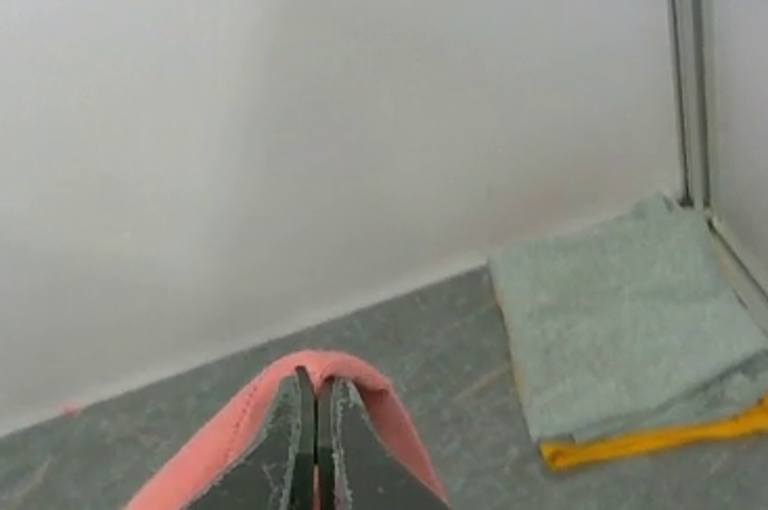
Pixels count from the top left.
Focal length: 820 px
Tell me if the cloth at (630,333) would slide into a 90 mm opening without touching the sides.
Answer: no
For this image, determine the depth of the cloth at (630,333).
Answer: The camera is separated from the cloth at (630,333) by 74.6 cm.
